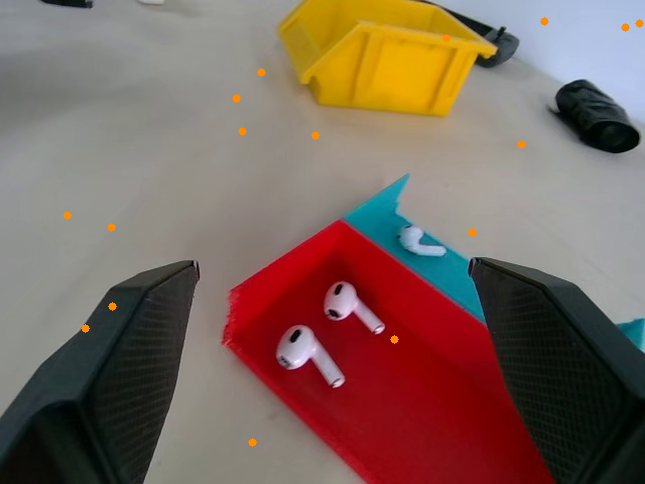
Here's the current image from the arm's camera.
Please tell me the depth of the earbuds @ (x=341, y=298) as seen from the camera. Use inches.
7.5
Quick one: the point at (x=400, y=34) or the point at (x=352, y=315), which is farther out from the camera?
point at (x=400, y=34)
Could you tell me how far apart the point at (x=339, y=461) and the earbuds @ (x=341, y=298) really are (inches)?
2.7
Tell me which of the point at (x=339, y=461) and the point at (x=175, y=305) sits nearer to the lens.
point at (x=175, y=305)
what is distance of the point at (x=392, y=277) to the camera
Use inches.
7.8
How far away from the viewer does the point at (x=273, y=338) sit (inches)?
7.3
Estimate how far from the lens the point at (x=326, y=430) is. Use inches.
6.4
